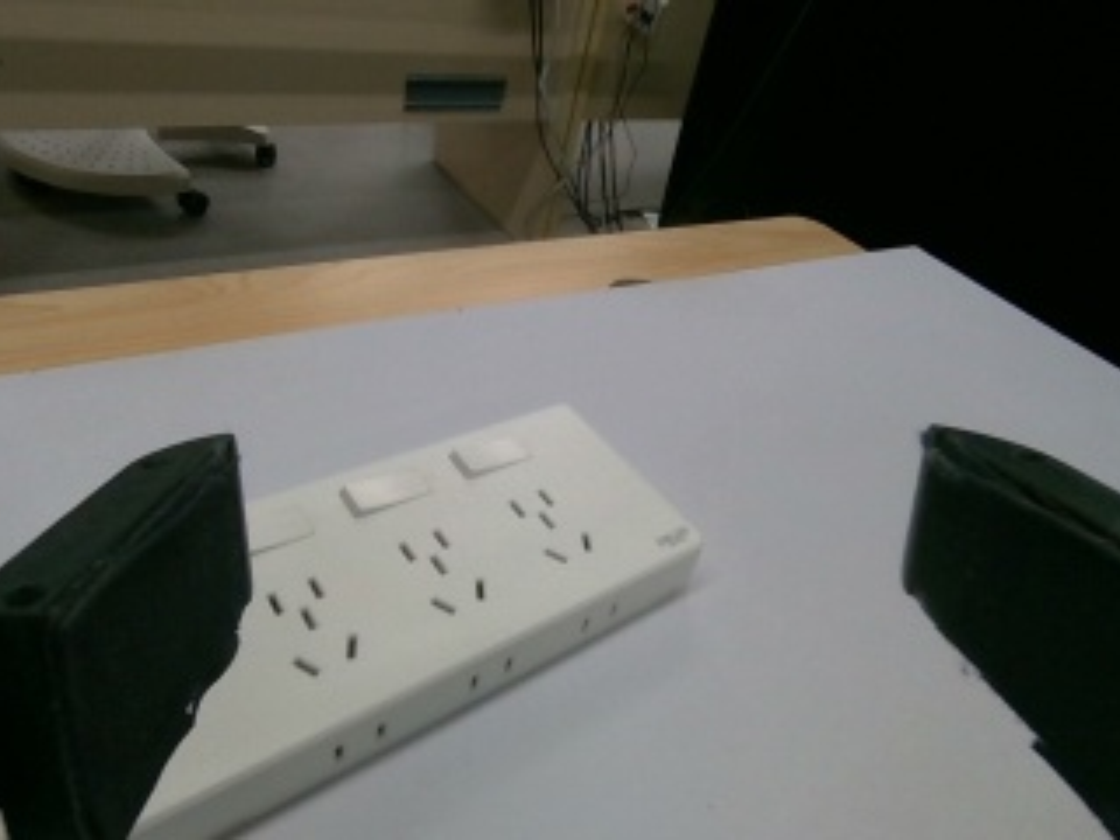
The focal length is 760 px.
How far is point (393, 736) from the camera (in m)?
0.217
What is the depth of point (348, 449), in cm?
31.5
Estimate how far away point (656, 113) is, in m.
1.721
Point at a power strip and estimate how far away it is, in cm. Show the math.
Pixel: (456, 596)
Edges: (306, 483), (433, 721)
Span in the image = √((433 − 306)² + (721 − 483)²) = 270 px
True span ≈ 8.9 cm
Depth = focal length × true span / span in the image = 760 × 8.9 / 270 = 25.1 cm
